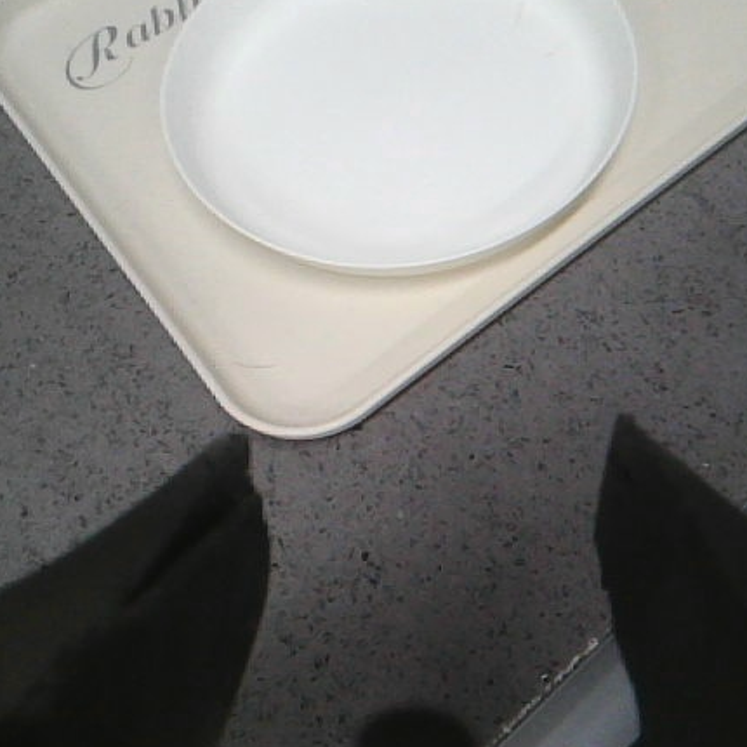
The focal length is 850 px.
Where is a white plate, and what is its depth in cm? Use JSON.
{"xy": [396, 94], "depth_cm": 34.6}
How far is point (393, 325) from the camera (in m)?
0.30
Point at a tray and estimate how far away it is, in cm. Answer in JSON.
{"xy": [301, 346], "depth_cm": 29.5}
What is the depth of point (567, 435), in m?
0.27
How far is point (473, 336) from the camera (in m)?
0.29
